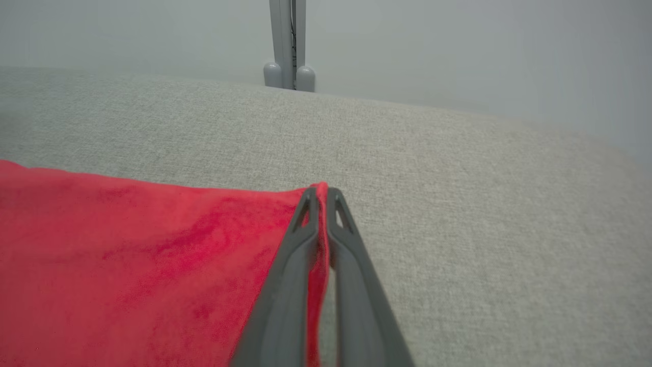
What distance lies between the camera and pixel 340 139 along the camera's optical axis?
20.1 centimetres

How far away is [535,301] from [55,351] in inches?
9.18

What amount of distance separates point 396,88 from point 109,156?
0.485 m

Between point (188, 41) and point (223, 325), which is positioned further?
point (188, 41)

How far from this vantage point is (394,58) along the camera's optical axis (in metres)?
0.463

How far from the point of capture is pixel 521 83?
1.501ft

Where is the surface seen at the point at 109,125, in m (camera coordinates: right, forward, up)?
(-0.171, 0.192, 0.044)

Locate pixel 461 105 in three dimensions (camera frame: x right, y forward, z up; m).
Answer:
(0.289, 0.513, 0.158)

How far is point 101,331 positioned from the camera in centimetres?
10.4

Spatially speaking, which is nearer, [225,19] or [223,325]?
[223,325]

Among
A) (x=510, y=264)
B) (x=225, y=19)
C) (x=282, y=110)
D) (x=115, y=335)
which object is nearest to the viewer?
(x=115, y=335)

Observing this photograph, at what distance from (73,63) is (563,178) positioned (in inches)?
36.10

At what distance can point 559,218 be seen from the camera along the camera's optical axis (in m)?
0.167

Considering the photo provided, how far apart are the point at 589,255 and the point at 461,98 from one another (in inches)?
16.87

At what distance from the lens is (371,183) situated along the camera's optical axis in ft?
0.563

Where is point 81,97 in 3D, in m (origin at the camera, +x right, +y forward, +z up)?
(-0.223, 0.219, 0.077)

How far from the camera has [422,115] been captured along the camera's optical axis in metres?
0.243

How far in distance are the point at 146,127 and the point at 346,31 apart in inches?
14.95

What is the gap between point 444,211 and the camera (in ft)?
0.530

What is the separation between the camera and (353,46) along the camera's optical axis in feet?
1.502

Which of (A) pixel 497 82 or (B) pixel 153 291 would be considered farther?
(A) pixel 497 82

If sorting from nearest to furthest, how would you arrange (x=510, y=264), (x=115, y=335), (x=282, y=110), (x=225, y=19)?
1. (x=115, y=335)
2. (x=510, y=264)
3. (x=282, y=110)
4. (x=225, y=19)

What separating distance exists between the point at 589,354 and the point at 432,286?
8.4cm
